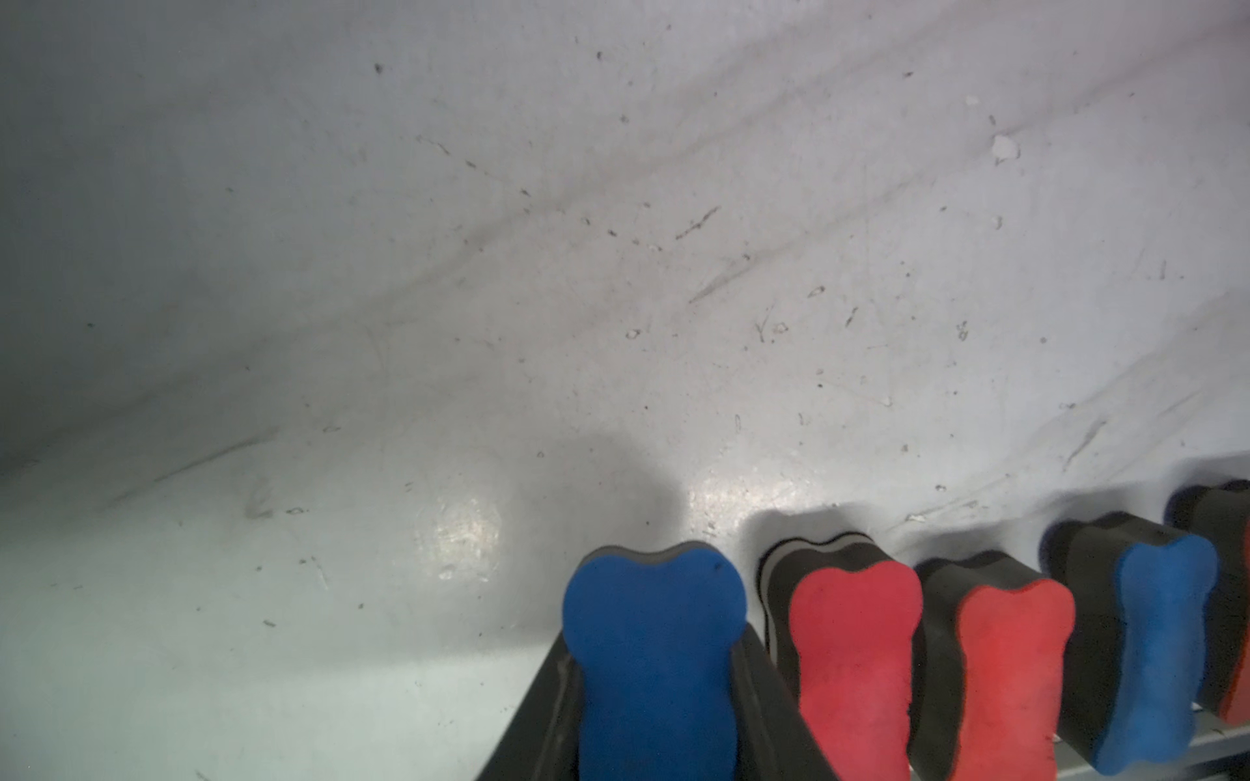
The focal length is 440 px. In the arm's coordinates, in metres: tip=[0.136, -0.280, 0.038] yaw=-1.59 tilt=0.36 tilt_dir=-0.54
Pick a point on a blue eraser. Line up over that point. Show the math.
Blue eraser: at (652, 648)
Spot straight below the gripper: (646, 640)
Gap right in the image ≈ -0.002 m
Gap up in the image ≈ 0.010 m
Image right, in the arm's axes = (cos(yaw), sin(yaw)) = (cos(-1.59), sin(-1.59)) = (-0.019, -1.000)
Image up, in the arm's axes = (-sin(yaw), cos(yaw)) = (1.000, -0.019)
Move = gap right · image right + gap up · image up = -0.002 · (-0.019, -1.000) + 0.010 · (1.000, -0.019) = (0.010, 0.002) m
Goal = tip + move = (0.136, -0.280) + (0.010, 0.002) = (0.146, -0.278) m
Length of the move = √(0.010² + 0.002²) = 0.010 m
Already lined up (within 0.02 m)? 0.010 < 0.02, so yes
